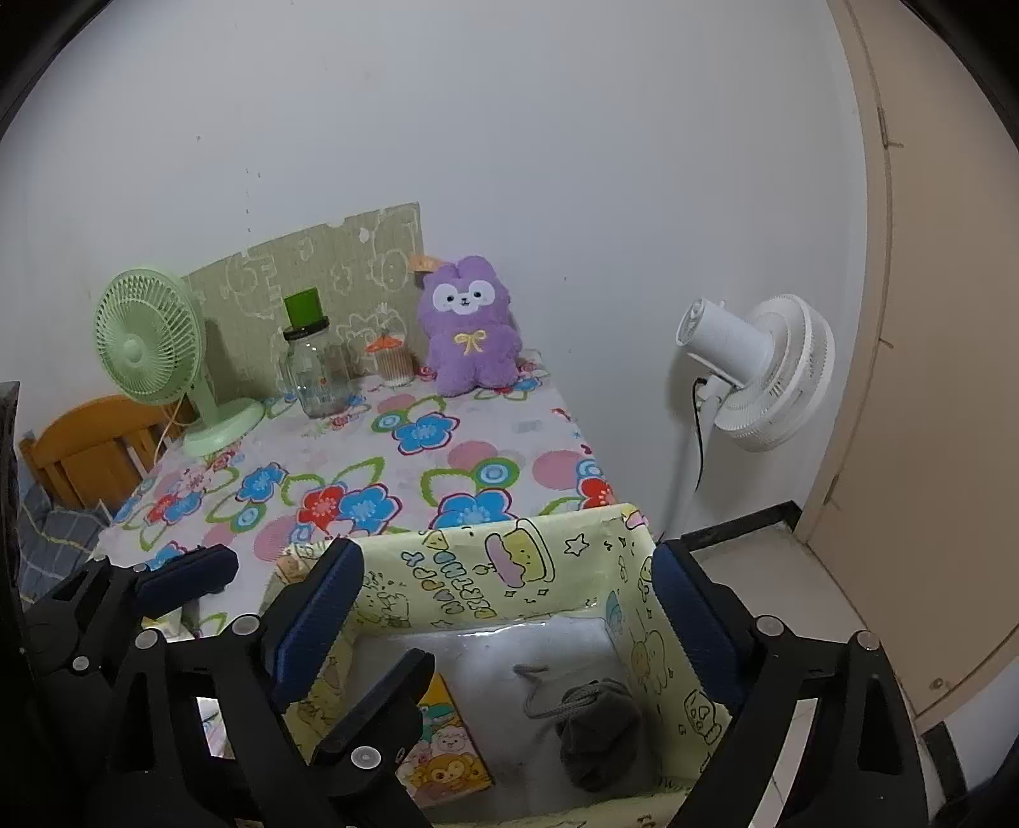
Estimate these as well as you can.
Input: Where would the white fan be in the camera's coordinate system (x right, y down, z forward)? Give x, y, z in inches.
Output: (16.6, -4.6, 20.5)
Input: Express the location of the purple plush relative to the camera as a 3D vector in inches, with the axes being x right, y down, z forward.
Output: (-2.3, -7.5, 21.0)
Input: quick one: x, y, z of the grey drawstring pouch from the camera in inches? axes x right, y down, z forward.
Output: (1.7, 5.1, 5.7)
